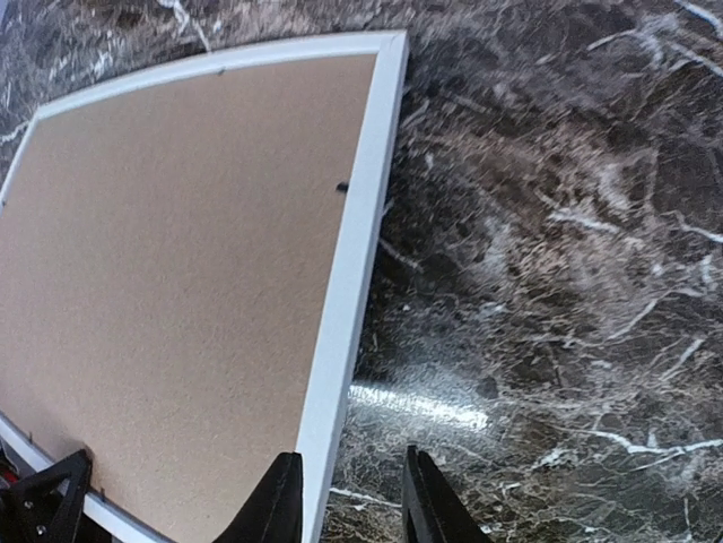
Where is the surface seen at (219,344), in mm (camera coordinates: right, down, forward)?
(-72, 39, 202)

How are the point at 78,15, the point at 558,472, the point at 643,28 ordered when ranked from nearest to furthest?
the point at 643,28 < the point at 558,472 < the point at 78,15

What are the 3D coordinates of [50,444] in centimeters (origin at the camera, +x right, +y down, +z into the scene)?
(-24.3, 13.8, 22.6)

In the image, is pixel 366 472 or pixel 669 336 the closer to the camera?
pixel 669 336

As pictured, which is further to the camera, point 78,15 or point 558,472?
point 78,15

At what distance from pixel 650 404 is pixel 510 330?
12.6cm

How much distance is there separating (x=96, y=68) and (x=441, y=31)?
0.348 m

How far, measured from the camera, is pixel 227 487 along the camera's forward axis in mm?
180

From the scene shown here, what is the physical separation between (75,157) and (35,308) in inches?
5.45

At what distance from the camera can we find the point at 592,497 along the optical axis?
227mm

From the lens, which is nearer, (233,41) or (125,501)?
(125,501)

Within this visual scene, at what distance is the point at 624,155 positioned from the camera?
194 millimetres

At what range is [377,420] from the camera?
0.270m

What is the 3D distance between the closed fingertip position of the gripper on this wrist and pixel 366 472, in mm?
215

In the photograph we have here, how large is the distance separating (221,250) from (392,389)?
149 mm

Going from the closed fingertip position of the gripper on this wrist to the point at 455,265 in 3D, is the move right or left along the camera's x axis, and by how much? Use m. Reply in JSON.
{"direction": "right", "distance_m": 0.065}

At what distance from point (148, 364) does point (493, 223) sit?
231 millimetres

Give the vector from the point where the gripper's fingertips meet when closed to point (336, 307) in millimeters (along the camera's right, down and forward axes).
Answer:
(-8, -35, 92)

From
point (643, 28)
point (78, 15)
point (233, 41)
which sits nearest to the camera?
point (643, 28)

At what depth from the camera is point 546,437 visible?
234 mm

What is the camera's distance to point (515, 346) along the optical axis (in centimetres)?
23.3

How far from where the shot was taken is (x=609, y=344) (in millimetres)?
213

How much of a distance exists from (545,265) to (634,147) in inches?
3.90

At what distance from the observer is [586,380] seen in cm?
22.1

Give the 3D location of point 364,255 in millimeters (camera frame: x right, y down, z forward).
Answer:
(6, -8, 187)

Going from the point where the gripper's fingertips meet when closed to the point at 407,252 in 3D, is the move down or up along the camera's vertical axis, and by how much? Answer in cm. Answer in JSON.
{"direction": "up", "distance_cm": 6.4}

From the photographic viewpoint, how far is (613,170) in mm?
198
